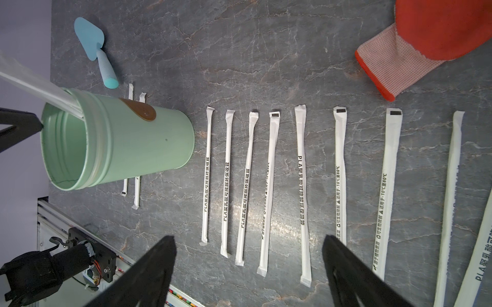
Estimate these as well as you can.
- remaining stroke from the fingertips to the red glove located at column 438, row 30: 0.144 meters.
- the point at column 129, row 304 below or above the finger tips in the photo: Below.
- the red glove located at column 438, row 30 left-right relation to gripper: Right.
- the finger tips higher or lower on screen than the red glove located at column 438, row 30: Lower.
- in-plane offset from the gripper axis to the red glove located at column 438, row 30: Right by 0.191 meters / up by 0.111 meters.
